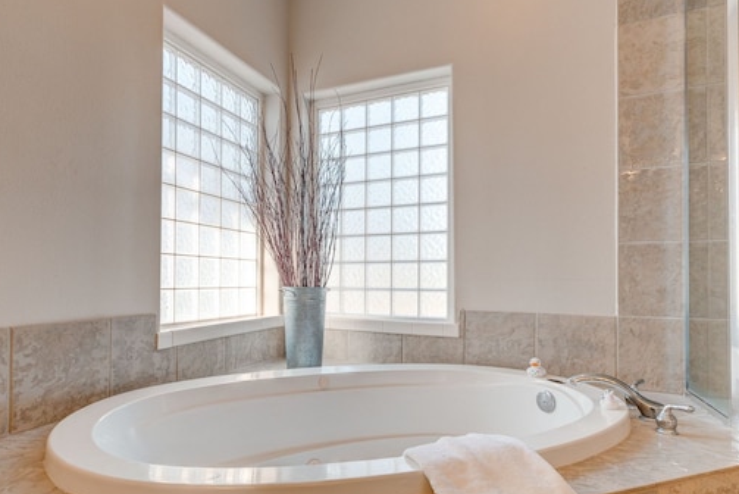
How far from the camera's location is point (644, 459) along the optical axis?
113cm

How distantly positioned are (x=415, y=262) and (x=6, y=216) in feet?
5.92

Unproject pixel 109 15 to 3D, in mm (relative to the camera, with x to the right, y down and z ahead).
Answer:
(-934, -825, 1522)

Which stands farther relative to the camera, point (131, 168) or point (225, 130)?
point (225, 130)

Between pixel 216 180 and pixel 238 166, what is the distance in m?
0.20

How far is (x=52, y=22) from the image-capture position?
132 centimetres

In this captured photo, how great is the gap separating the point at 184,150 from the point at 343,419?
143 centimetres

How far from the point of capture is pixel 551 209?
6.78ft

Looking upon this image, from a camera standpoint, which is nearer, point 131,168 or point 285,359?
point 131,168

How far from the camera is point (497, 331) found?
82.9 inches

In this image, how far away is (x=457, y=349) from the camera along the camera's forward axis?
2165 millimetres

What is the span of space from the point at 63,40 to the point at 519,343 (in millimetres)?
2146

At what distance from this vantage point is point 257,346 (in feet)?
7.42

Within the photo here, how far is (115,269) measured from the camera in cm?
149

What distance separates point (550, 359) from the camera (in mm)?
2014

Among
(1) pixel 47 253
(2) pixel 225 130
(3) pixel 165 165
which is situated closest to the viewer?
(1) pixel 47 253

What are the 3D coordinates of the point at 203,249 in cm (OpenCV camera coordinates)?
(-84, 1, 212)

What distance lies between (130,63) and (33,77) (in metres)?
0.40

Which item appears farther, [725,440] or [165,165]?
[165,165]

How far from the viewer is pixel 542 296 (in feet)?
6.76

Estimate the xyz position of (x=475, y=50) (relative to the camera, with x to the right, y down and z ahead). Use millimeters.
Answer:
(512, -962, 2239)

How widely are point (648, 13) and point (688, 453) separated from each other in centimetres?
178

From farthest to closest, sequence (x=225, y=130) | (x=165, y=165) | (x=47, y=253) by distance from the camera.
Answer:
1. (x=225, y=130)
2. (x=165, y=165)
3. (x=47, y=253)
